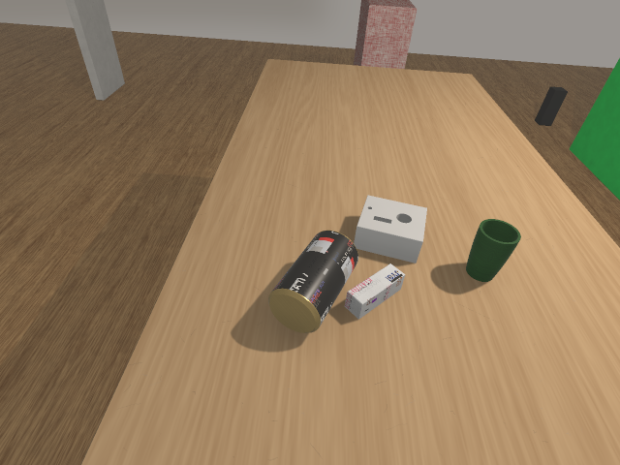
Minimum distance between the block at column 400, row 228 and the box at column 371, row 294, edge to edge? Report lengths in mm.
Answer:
44 millimetres
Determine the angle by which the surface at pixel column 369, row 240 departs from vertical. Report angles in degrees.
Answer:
0°
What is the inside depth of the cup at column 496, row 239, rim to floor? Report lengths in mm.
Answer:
73 millimetres
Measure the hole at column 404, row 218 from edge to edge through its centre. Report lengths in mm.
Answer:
22 millimetres
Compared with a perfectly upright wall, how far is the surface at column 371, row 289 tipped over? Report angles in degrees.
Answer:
89°
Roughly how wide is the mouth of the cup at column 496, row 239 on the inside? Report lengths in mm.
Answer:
43 millimetres
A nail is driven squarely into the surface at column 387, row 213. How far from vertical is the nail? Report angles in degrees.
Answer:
2°
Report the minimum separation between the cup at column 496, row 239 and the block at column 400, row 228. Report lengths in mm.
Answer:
64 millimetres
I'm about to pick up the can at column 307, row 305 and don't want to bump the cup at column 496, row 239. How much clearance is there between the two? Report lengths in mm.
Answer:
156 millimetres
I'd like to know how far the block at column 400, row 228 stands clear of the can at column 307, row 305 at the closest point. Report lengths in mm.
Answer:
49 millimetres
